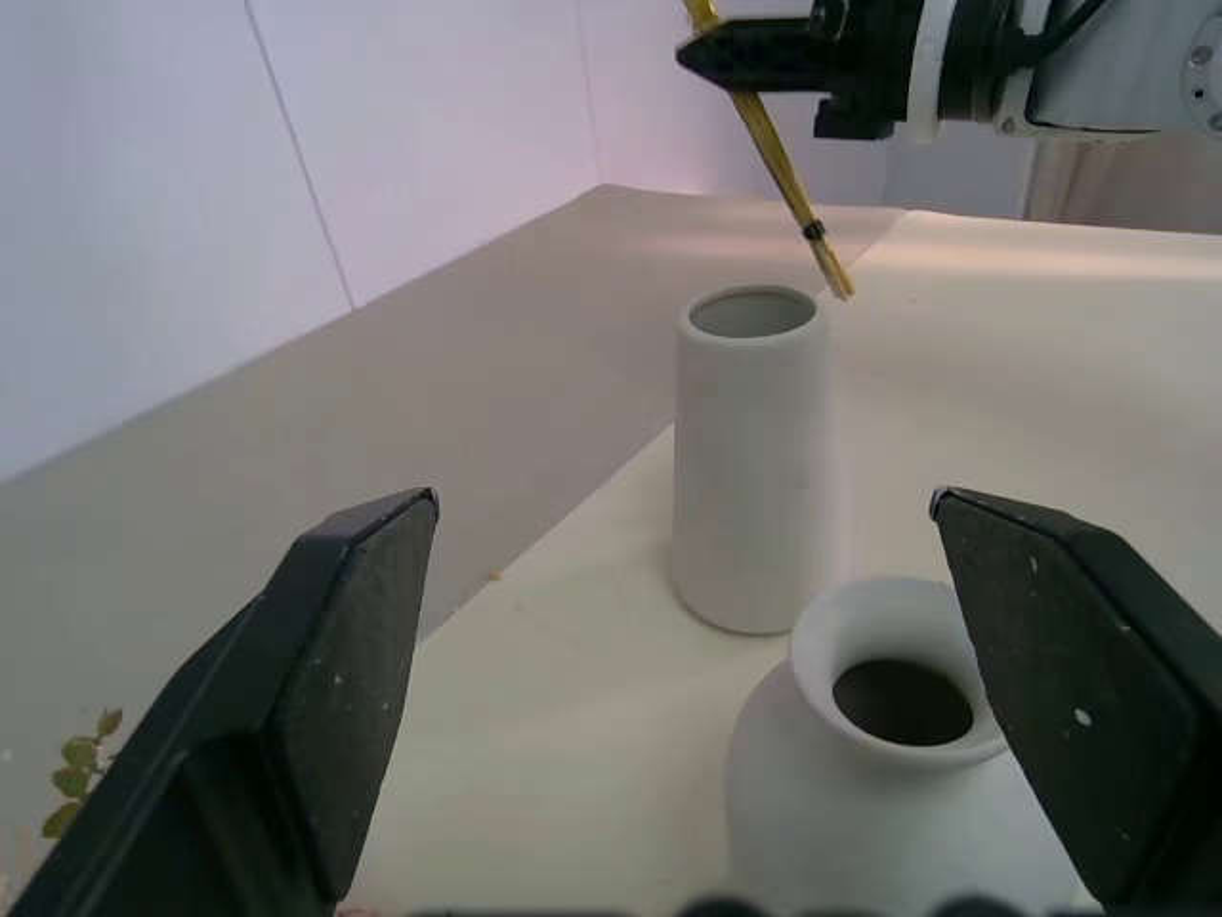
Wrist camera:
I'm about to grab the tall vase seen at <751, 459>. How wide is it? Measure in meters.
Approx. 0.060 meters.
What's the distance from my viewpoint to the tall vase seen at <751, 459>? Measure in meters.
Approx. 0.281 meters.
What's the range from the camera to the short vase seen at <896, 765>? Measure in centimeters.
Approx. 13.7 centimeters.
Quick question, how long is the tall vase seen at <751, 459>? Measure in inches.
Approx. 5.7 inches.
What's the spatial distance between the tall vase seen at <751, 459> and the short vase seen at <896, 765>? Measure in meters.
Approx. 0.155 meters.
